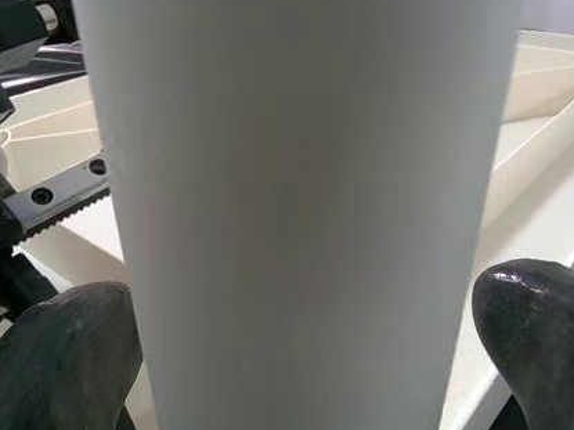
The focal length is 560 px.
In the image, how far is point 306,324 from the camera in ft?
0.190

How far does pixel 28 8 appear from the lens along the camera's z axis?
119mm

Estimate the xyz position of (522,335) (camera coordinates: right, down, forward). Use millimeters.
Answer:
(35, 18, 84)

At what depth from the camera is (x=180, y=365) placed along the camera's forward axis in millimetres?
64

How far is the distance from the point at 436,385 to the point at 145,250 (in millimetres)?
40

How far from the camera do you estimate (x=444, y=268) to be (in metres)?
0.061

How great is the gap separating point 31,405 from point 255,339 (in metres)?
0.026

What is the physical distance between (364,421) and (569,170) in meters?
0.285

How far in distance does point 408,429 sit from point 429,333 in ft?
0.049

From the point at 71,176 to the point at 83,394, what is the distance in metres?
0.086

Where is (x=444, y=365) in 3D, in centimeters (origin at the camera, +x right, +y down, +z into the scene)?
(2.0, 1.9, 7.1)

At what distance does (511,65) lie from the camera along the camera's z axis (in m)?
0.057

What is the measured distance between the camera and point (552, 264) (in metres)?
0.089

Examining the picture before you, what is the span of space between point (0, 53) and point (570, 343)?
113 millimetres

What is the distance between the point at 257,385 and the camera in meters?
0.062

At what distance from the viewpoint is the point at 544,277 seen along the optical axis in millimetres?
84

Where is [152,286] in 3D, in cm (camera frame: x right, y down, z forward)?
(-1.5, 0.8, 6.1)

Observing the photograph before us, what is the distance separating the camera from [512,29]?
54 millimetres
